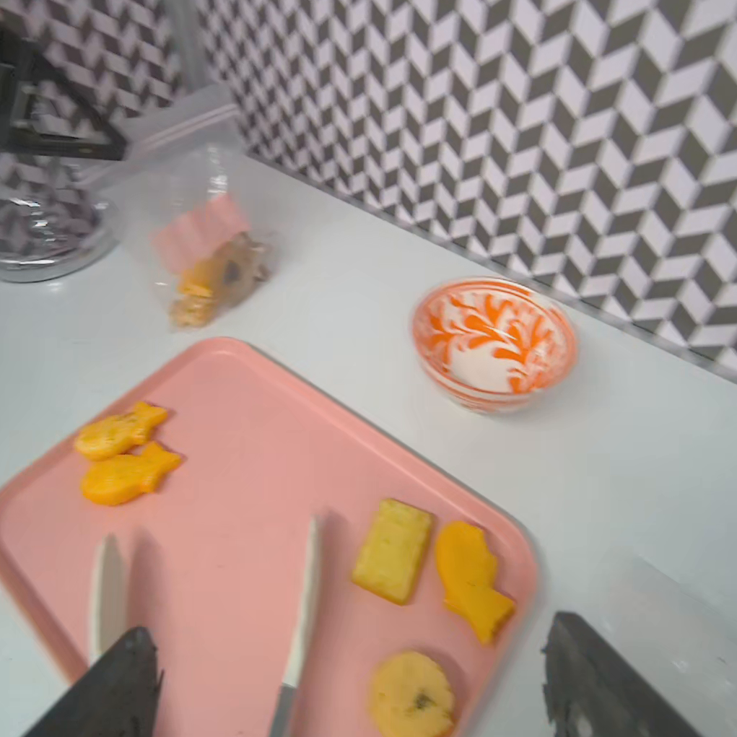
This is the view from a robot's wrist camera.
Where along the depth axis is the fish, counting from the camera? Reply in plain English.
Roughly 27.9 cm from the viewpoint.
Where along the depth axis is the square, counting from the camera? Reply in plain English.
Roughly 29.6 cm from the viewpoint.
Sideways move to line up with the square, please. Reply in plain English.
That's 4.2 cm to the right.
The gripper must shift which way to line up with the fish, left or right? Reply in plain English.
Looks like right.
